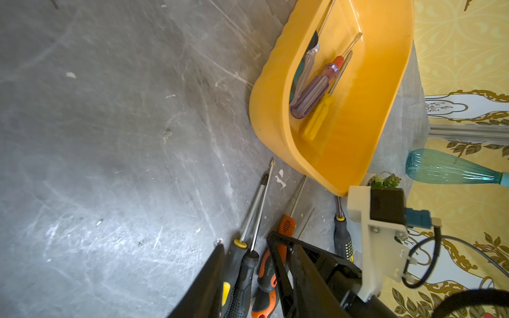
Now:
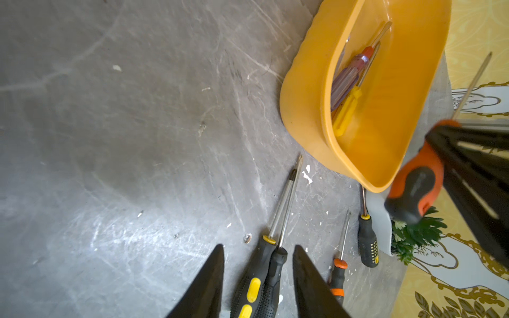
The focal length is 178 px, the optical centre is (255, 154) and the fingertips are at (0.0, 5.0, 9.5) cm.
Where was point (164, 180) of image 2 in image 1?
[126, 187]
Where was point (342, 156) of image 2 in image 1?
[306, 164]
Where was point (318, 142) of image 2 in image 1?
[285, 149]
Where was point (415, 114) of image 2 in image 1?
[381, 121]
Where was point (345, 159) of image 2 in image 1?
[308, 167]
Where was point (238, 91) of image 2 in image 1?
[205, 98]
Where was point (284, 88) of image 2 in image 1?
[253, 95]
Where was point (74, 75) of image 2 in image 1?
[22, 82]
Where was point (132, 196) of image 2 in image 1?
[90, 204]
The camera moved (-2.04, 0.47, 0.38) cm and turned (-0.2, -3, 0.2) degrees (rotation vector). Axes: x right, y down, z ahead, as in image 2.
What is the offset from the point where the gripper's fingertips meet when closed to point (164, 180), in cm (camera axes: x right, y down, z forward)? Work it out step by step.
Same point in image 1: (126, 187)
Lens distortion: small
Without the rotation = (126, 187) rotated by (0.2, 3, -0.2) degrees = (140, 186)
Parallax in x = 140 − 164 = -24 px
Pixels from centre = 140 − 255 = -115 px
Depth = (focal length × move right − pixels from centre × move ahead) ÷ parallax = (178 × (-2.04) − (-115) × 0.38) ÷ (-24) = (-363.12 − (-43.7)) ÷ (-24) = -319.42 ÷ (-24) = 13.3 cm
Right of the camera ≈ -6.9 cm
Down from the camera ≈ 1.8 cm
Offset = (right, down, depth) − fingertips = (-6.9, 1.8, 13.3) − (0.0, 5.0, 9.5) = (-6.9, -3.2, 3.8) cm
Between the fingers? no
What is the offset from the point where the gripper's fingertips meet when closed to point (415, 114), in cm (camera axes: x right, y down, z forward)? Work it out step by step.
Same point in image 1: (381, 121)
Lens distortion: small
Without the rotation = (381, 121) rotated by (0.2, 3, -0.2) degrees = (396, 119)
Parallax in x = 396 − 415 = -19 px
Pixels from centre = 396 − 255 = 141 px
Depth = (focal length × move right − pixels from centre × move ahead) ÷ parallax = (178 × (-2.04) − 141 × 0.38) ÷ (-19) = (-363.12 − 53.58) ÷ (-19) = -416.7 ÷ (-19) = 21.9 cm
Right of the camera ≈ 19.7 cm
Down from the camera ≈ -4.6 cm
Offset = (right, down, depth) − fingertips = (19.7, -4.6, 21.9) − (0.0, 5.0, 9.5) = (19.7, -9.6, 12.4) cm
Between the fingers? no
